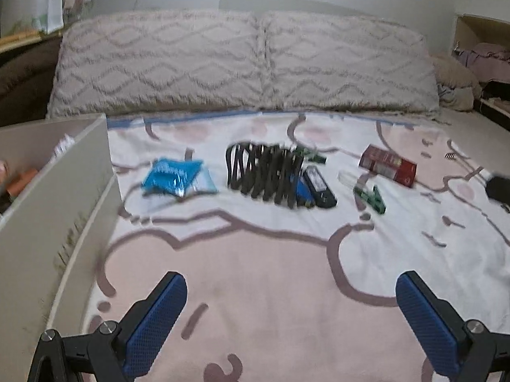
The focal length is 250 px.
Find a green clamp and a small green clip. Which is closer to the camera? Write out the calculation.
Green clamp: pixel (311, 155), depth ≈ 36.8 cm
Small green clip: pixel (374, 199), depth ≈ 29.8 cm
Depths: 29.8 < 36.8
Closer: small green clip
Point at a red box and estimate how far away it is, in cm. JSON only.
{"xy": [378, 160], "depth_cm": 35.5}
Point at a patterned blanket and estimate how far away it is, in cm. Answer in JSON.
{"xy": [290, 348], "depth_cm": 15.4}
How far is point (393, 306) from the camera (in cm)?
18.4
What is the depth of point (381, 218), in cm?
27.7
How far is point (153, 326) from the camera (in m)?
0.07
